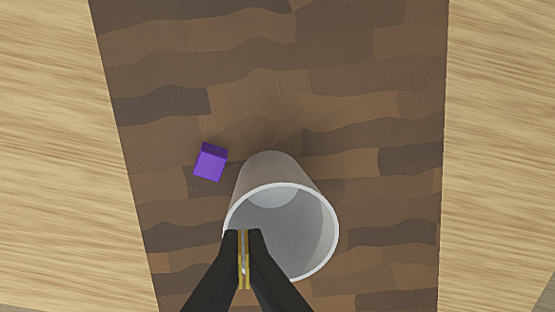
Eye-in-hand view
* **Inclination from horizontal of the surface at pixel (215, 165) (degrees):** 0°
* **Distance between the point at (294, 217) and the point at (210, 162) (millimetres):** 89 mm
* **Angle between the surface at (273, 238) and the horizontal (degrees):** 82°
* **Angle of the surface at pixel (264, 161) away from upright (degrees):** 8°
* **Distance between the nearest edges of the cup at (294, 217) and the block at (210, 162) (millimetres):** 14 mm
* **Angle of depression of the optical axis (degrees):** 67°
